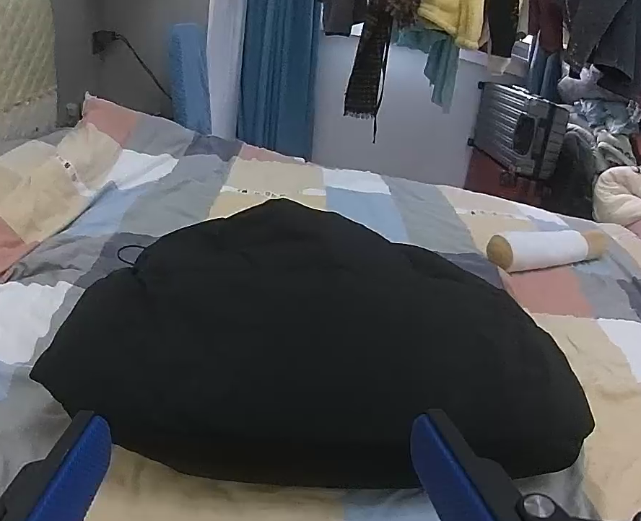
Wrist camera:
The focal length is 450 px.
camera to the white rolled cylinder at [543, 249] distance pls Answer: 0.852 m.
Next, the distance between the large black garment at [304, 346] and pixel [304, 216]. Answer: 0.197 m.
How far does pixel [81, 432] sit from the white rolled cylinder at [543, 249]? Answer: 0.931 m.
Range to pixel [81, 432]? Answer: 0.087 m.
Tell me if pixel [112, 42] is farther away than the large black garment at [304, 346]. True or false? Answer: True.
